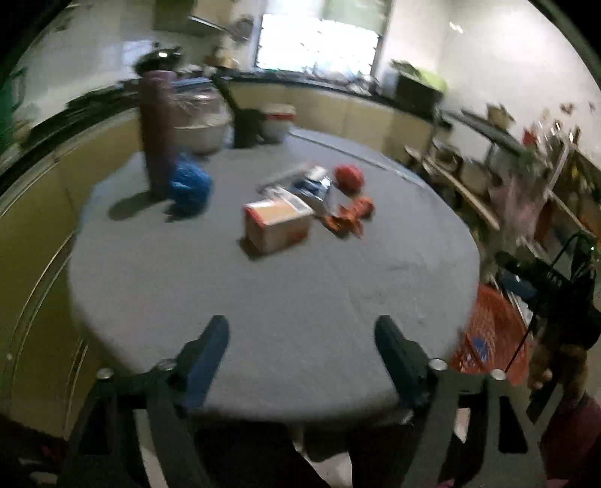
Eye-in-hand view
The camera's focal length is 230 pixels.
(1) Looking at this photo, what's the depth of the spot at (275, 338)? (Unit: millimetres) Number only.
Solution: 225
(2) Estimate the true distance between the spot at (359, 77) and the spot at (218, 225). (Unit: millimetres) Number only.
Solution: 1944
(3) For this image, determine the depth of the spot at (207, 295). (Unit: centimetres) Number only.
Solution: 24.4
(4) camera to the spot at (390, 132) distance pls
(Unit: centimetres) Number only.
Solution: 145.6
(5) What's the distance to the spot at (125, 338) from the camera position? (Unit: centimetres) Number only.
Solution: 18.3
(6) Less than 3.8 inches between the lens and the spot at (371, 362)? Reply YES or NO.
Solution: NO
